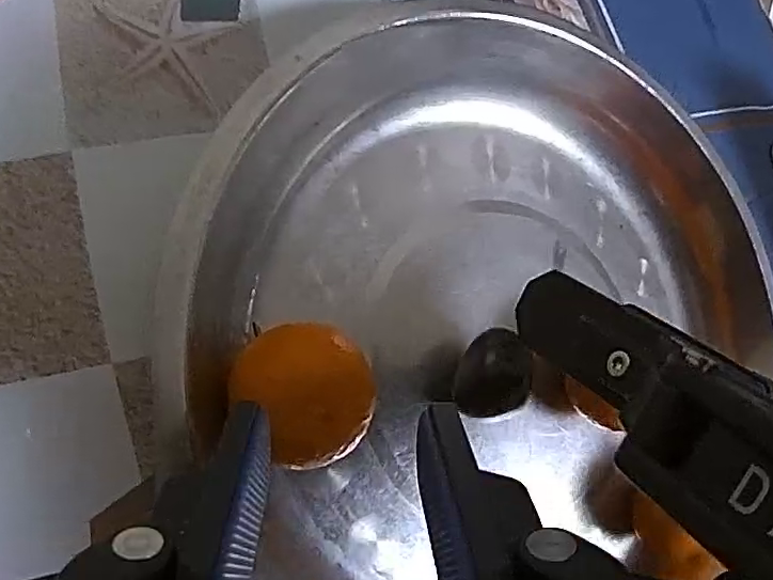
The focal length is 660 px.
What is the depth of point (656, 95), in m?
0.225
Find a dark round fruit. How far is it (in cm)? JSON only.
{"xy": [493, 374], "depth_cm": 18.1}
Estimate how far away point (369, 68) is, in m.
0.190
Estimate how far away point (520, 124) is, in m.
0.230
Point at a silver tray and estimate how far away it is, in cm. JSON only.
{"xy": [428, 157], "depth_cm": 21.5}
